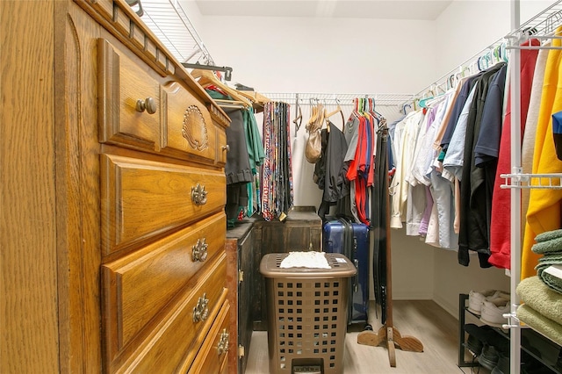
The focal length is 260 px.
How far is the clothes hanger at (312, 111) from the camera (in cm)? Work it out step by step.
Opposite edges: (312, 97), (308, 129)
Real size ~ 25.9 cm
Apparent size = sqrt((312 - 308)**2 + (129 - 97)**2) = 32 px
Distance = focal length * real size / apparent size = 260 * 25.9 / 32 = 210.4 cm
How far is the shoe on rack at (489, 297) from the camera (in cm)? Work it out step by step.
Opposite edges: (467, 303), (509, 300)
Real size ~ 22.7 cm
Apparent size = sqrt((509 - 467)**2 + (303 - 300)**2) = 42 px
Distance = focal length * real size / apparent size = 260 * 22.7 / 42 = 140.5 cm
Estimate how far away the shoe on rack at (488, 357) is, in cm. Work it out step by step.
Opposite edges: (494, 347), (483, 367)
Real size ~ 11.5 cm
Apparent size = sqrt((494 - 483)**2 + (367 - 347)**2) = 23 px
Distance = focal length * real size / apparent size = 260 * 11.5 / 23 = 130.0 cm
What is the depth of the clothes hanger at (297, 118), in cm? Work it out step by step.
Opposite edges: (299, 94), (295, 137)
Real size ~ 37.2 cm
Apparent size = sqrt((299 - 295)**2 + (137 - 94)**2) = 43 px
Distance = focal length * real size / apparent size = 260 * 37.2 / 43 = 224.9 cm
